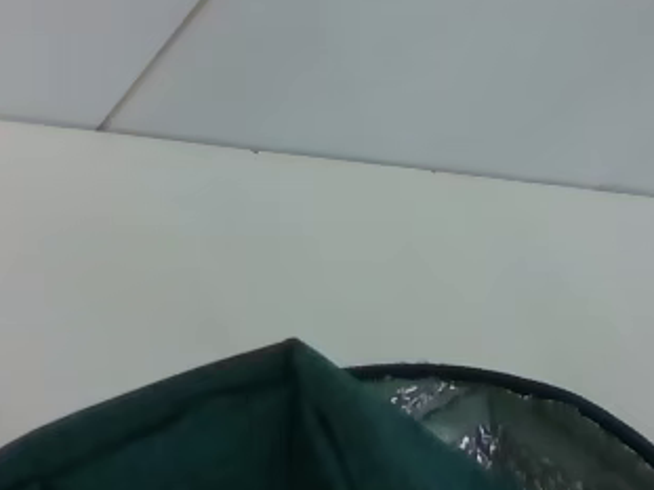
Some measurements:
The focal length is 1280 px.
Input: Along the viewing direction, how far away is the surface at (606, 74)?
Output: Depth: 66.4 cm.
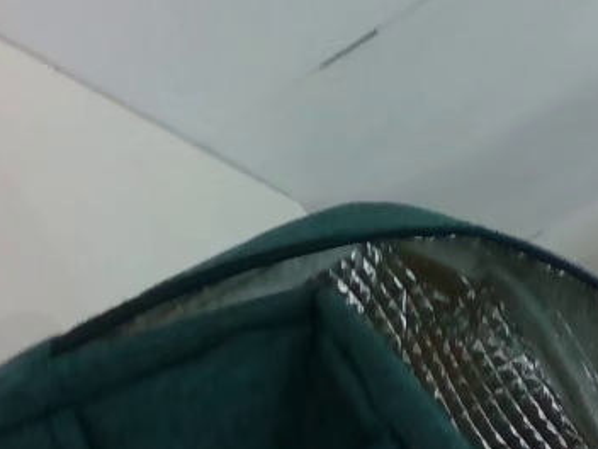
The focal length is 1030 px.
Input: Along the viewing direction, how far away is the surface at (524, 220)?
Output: Depth: 126.9 cm.
